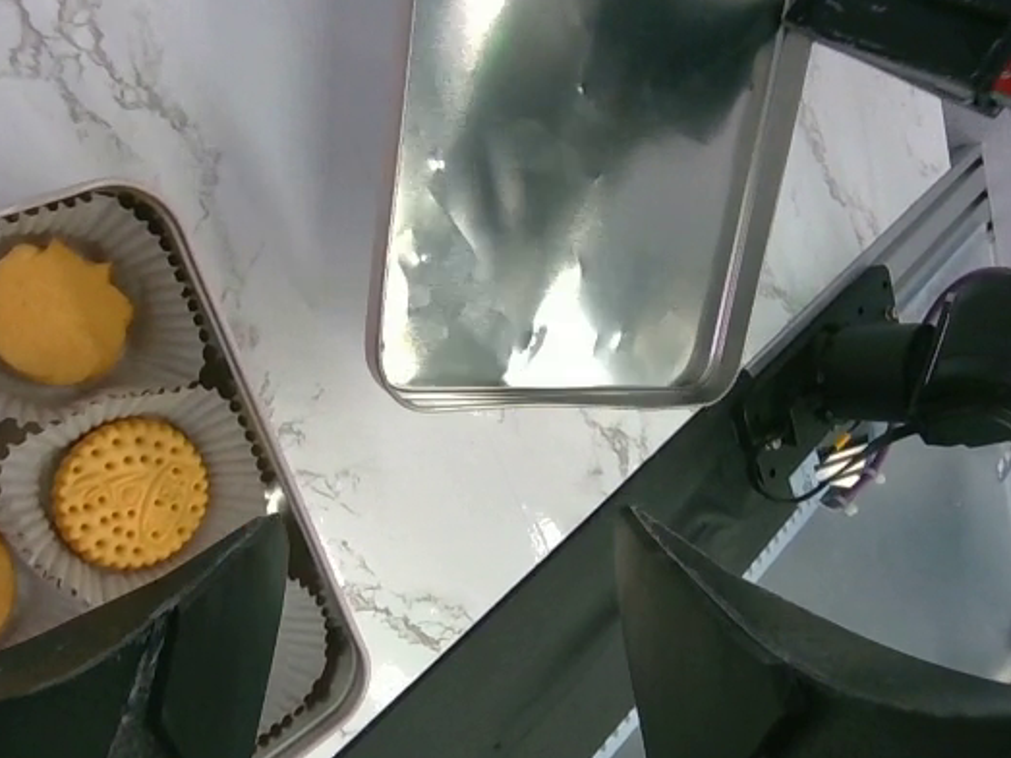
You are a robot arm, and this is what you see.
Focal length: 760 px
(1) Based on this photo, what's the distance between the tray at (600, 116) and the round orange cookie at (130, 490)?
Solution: 20.0 cm
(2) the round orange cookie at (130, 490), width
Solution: 4.7 cm
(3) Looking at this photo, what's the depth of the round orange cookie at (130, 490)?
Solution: 24.0 cm
